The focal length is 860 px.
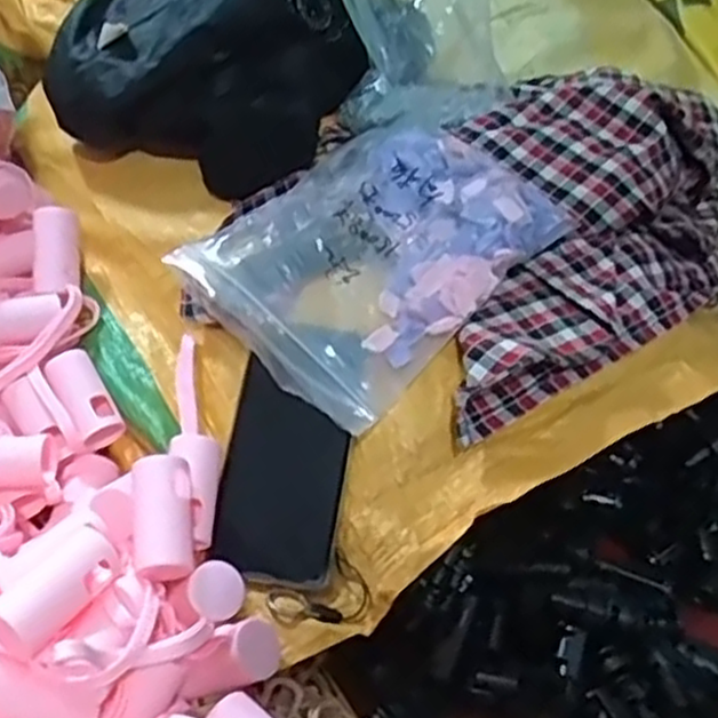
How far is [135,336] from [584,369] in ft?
0.993

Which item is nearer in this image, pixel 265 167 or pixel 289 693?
pixel 289 693

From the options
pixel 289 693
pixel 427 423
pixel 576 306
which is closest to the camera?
pixel 289 693

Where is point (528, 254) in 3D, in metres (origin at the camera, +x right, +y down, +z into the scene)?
(0.113, -0.070, 0.581)

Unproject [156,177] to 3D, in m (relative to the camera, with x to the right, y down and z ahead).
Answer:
(-0.154, -0.137, 0.651)

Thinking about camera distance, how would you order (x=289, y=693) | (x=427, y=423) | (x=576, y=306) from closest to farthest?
(x=289, y=693)
(x=427, y=423)
(x=576, y=306)

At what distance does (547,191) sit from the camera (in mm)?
633

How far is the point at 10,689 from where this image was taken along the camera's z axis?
0.394 m

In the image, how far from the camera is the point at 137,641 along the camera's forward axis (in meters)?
0.406

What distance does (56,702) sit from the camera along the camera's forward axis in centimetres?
40.6

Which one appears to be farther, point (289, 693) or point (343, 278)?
point (343, 278)

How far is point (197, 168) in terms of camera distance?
635mm

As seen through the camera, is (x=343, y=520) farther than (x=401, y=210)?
No

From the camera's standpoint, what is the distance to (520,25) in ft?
2.915

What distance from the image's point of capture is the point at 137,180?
656mm

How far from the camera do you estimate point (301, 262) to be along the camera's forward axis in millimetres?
530

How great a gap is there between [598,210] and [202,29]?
300mm

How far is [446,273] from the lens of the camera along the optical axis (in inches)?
22.17

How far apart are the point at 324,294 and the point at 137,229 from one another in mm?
168

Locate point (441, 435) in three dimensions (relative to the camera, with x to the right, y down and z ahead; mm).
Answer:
(50, 46, 525)

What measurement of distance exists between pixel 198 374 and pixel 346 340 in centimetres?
10.9

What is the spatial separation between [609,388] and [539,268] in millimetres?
101

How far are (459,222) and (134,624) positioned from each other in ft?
1.092
